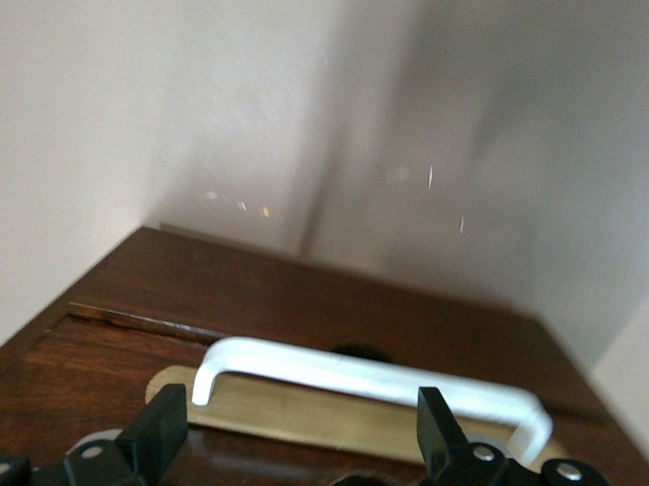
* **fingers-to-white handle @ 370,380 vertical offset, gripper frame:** Up by 0.6cm
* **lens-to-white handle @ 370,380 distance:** 16.7cm
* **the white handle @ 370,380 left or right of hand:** Right
